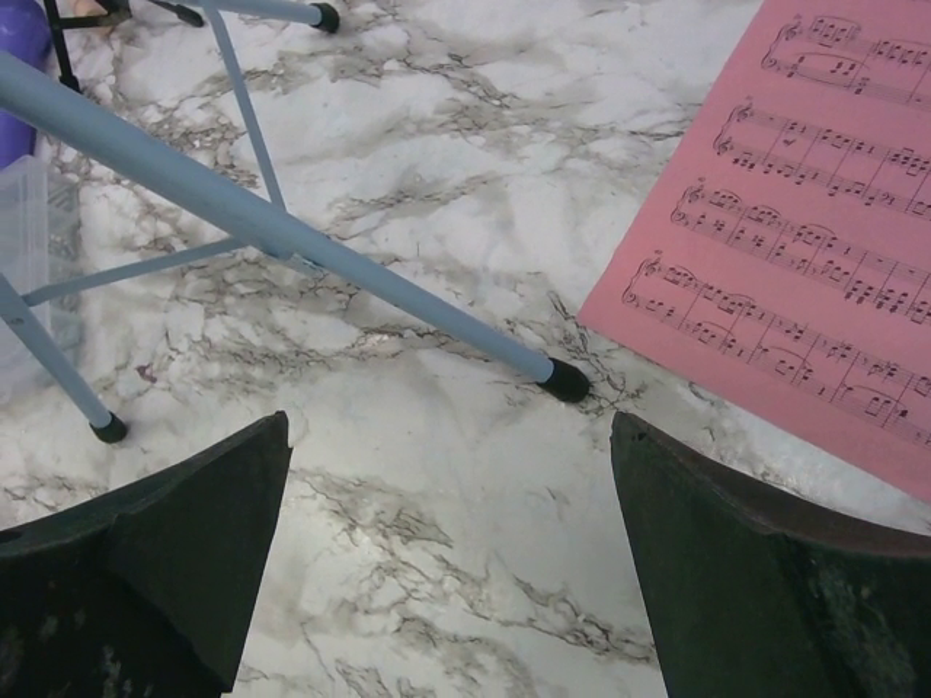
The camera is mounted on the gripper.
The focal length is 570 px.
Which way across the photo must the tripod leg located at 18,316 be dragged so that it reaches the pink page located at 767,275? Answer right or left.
Right.
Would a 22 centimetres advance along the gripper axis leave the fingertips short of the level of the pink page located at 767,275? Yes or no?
No.
